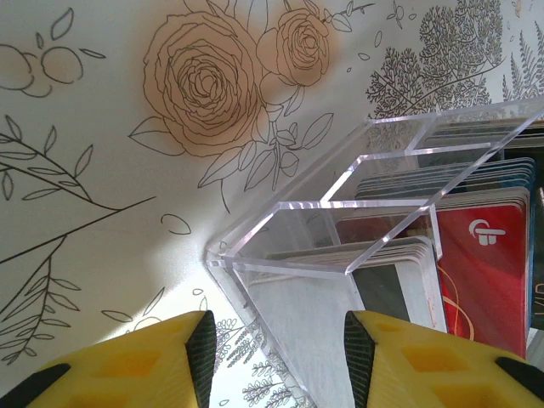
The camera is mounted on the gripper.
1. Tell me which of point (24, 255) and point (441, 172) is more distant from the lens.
Point (441, 172).
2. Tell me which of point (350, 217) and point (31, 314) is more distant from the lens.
Point (350, 217).
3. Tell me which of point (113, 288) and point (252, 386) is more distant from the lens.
Point (252, 386).
